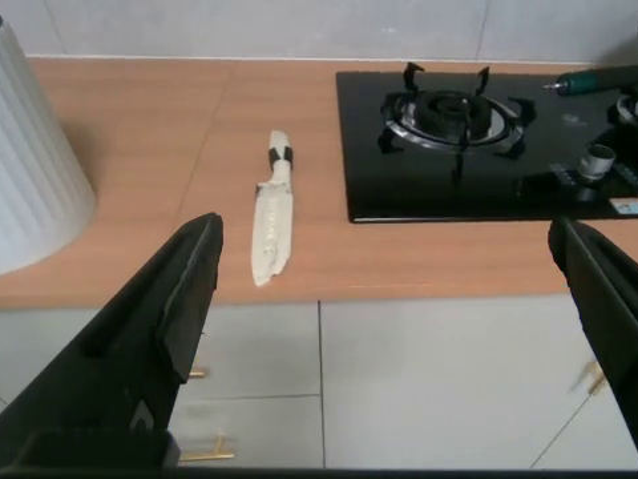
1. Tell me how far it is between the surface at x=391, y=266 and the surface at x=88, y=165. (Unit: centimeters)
Around 38.5 cm, point to point.
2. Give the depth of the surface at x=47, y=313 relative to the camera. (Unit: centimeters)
47.2 cm from the camera.
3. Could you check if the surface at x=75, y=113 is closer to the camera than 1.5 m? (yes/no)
Yes
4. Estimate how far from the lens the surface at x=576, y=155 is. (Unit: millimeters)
Approximately 560 mm.
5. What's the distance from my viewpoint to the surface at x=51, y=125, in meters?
Depth: 0.434 m.
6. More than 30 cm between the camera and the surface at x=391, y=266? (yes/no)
Yes
